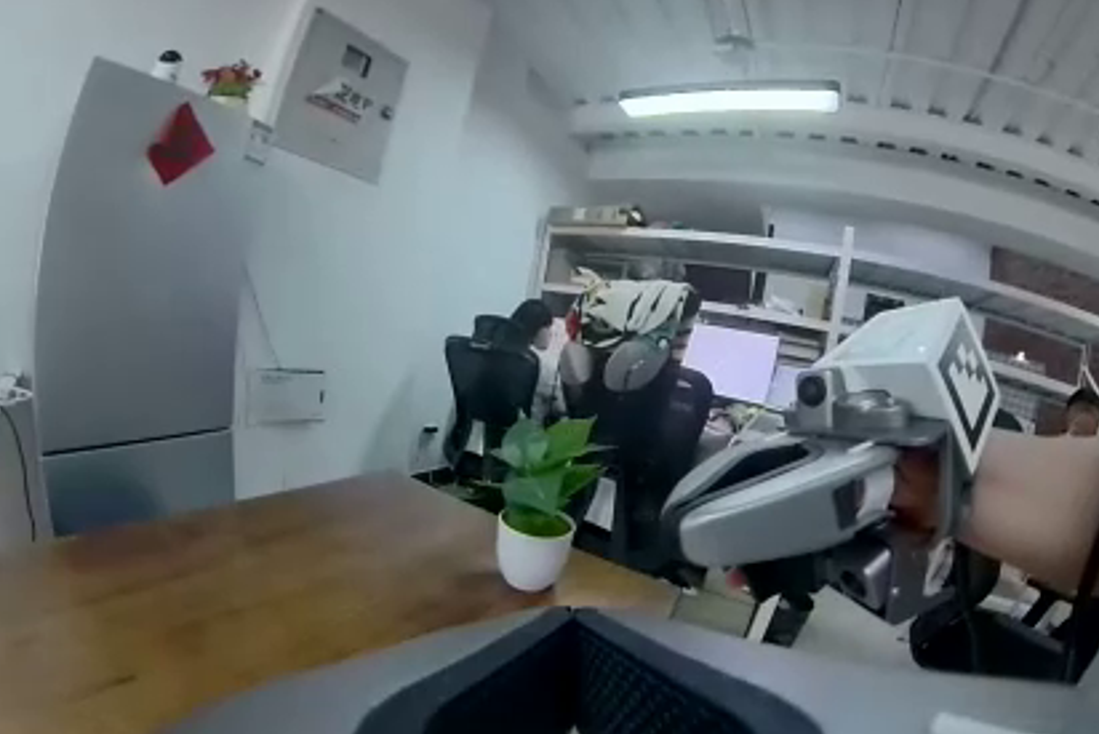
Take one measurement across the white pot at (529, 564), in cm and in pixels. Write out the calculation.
Physical size ≈ 8.8 cm
Opposite edges: (497, 553), (569, 553)
Size in the image = 569 - 497 = 72 px
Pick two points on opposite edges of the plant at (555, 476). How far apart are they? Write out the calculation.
Physical size ≈ 11.6 cm
Opposite edges: (505, 476), (598, 476)
Size in the image = 598 - 505 = 93 px
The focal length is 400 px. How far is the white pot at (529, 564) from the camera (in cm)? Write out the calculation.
Distance = focal length · physical size / size in the image = 400 · 8.8 / 72 = 48.9 cm
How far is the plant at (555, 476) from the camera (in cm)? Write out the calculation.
Distance = focal length · physical size / size in the image = 400 · 11.6 / 93 = 49.9 cm
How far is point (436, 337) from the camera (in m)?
2.131
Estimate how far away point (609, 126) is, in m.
2.699
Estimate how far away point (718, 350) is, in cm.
194.1
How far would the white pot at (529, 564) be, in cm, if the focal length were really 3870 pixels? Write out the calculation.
Distance = focal length · physical size / size in the image = 3870 · 8.8 / 72 = 473.0 cm
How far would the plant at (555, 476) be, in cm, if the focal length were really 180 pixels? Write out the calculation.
Distance = focal length · physical size / size in the image = 180 · 11.6 / 93 = 22.5 cm
